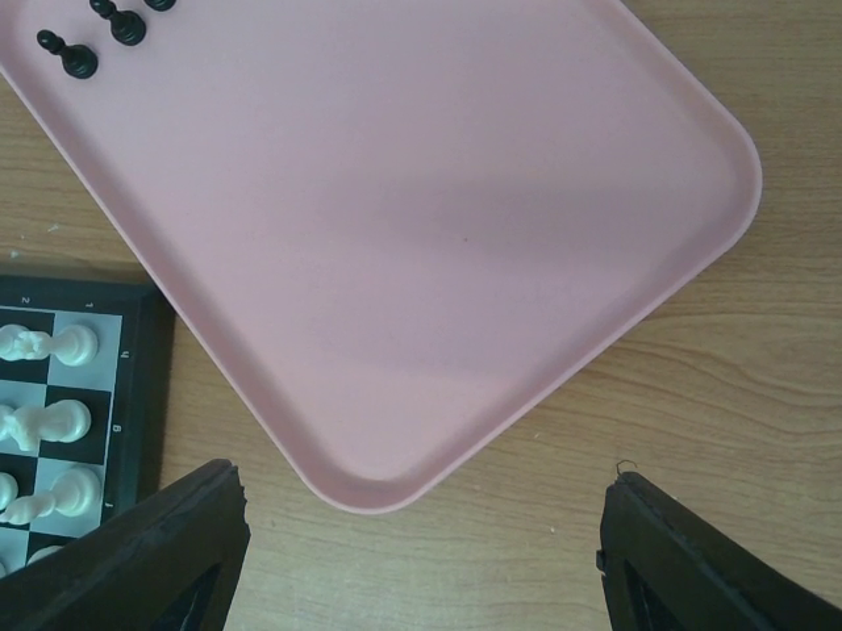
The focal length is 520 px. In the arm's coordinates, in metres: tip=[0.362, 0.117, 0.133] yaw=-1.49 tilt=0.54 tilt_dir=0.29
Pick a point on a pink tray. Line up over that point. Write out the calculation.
Pink tray: pixel (401, 207)
Where the gripper would land: (464, 418)
Offset right in the picture ≈ -0.027 m
Offset up in the picture ≈ 0.089 m
Picture right, in the arm's axes = (cos(yaw), sin(yaw)) = (cos(-1.49), sin(-1.49)) = (0.081, -0.997)
Picture up, in the arm's axes = (-sin(yaw), cos(yaw)) = (0.997, 0.081)
Move = offset right × picture right + offset up × picture up = -0.027 × (0.081, -0.997) + 0.089 × (0.997, 0.081) = (0.087, 0.034) m
Goal = tip + move = (0.362, 0.117) + (0.087, 0.034) = (0.449, 0.151) m
Length of the move = √(0.087² + 0.034²) = 0.093 m
Lined up to begin with (within 0.02 m)? 0.093 ≥ 0.02, so no
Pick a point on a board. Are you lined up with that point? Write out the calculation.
Board: pixel (121, 387)
Where the gripper would land: (464, 418)
Offset right in the picture ≈ -0.146 m
Offset up in the picture ≈ 0.011 m
Picture right, in the arm's axes = (cos(yaw), sin(yaw)) = (cos(-1.49), sin(-1.49)) = (0.081, -0.997)
Picture up, in the arm's axes = (-sin(yaw), cos(yaw)) = (0.997, 0.081)
Move = offset right × picture right + offset up × picture up = -0.146 × (0.081, -0.997) + 0.011 × (0.997, 0.081) = (-0.001, 0.146) m
Goal = tip + move = (0.362, 0.117) + (-0.001, 0.146) = (0.361, 0.263) m
Length of the move = √((-0.001)² + 0.146²) = 0.146 m
Lined up (within 0.02 m)? 0.146 ≥ 0.02, so no
